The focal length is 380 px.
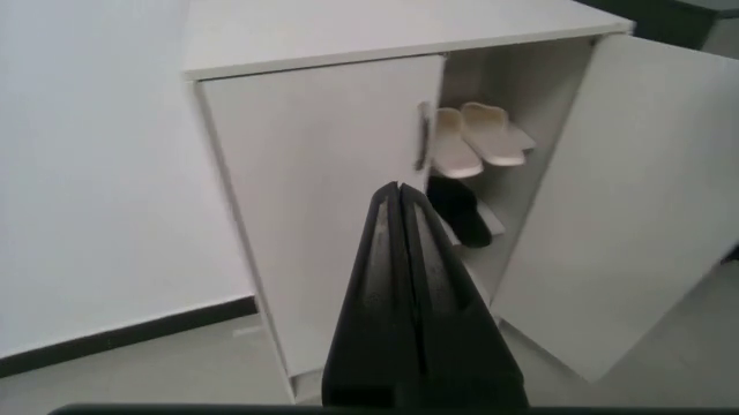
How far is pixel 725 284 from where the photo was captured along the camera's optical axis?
3.353 ft

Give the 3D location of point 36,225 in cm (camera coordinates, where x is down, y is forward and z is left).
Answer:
(2.3, 60.4, 52.9)

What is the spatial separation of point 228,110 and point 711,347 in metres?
1.191

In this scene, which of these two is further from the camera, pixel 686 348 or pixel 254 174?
pixel 686 348

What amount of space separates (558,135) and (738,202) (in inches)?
8.02

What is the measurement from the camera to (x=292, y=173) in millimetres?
376

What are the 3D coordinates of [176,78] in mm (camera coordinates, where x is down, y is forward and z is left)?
(-184, 525, 265)

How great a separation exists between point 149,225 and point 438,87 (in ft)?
1.846

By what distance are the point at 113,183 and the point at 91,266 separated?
19.8 cm

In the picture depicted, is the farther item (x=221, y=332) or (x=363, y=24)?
(x=221, y=332)

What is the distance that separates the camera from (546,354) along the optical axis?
0.867 m

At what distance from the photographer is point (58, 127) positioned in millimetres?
523

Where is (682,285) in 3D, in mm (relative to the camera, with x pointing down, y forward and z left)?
(95, 476, -402)

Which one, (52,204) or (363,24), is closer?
(363,24)

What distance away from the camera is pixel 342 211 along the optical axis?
0.432m

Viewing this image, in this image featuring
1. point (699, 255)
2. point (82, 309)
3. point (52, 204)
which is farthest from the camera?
point (82, 309)

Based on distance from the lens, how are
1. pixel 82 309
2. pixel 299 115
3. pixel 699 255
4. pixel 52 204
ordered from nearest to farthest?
1. pixel 299 115
2. pixel 699 255
3. pixel 52 204
4. pixel 82 309

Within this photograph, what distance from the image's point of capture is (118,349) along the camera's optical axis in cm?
83.8

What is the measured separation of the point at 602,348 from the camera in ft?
2.012

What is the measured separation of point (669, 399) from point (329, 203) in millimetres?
903

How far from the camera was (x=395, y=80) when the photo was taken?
34.6 cm

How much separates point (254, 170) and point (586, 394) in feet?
2.826

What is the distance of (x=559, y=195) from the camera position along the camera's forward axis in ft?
1.782
